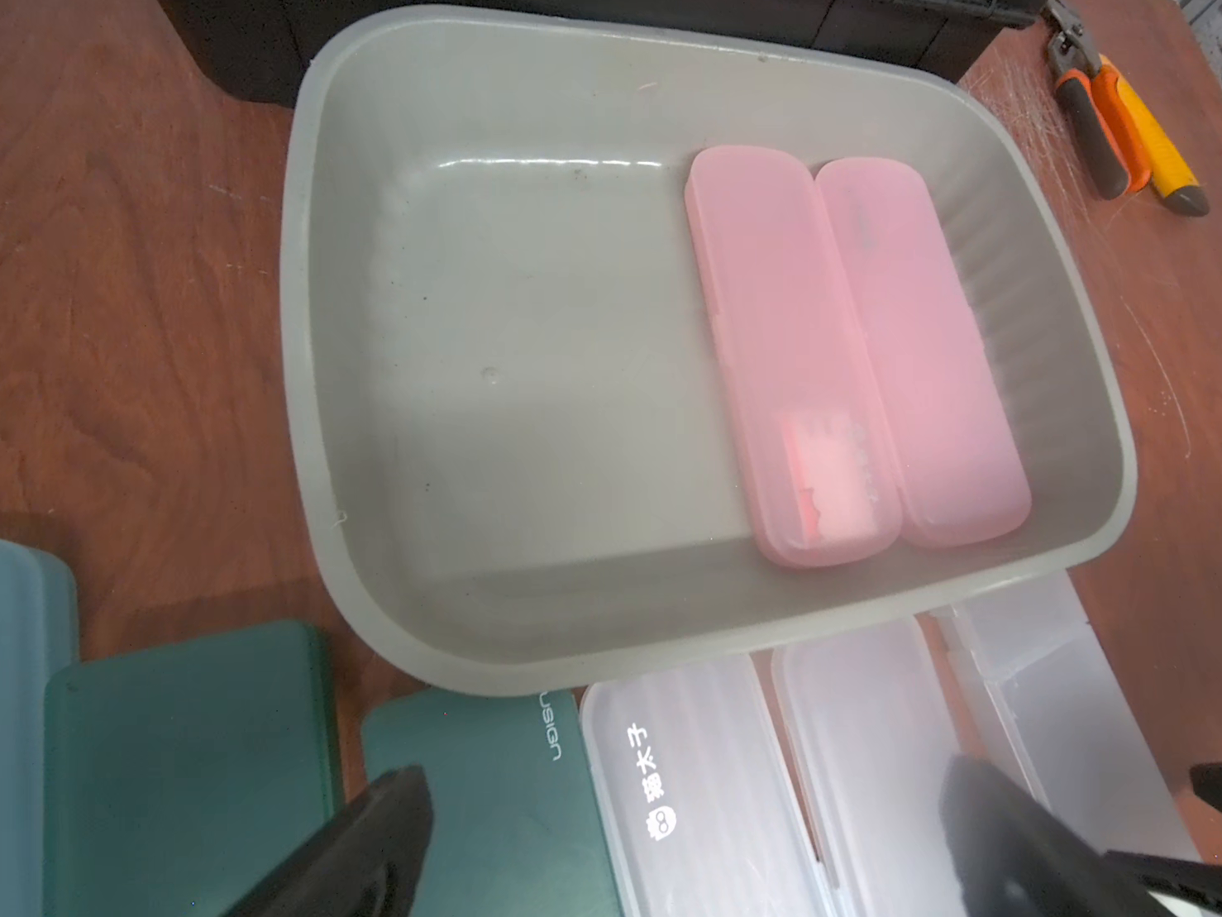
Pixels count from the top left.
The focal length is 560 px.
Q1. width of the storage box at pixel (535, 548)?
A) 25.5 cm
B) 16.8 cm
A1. A) 25.5 cm

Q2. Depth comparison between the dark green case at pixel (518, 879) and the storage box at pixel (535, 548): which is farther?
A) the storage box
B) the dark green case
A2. A) the storage box

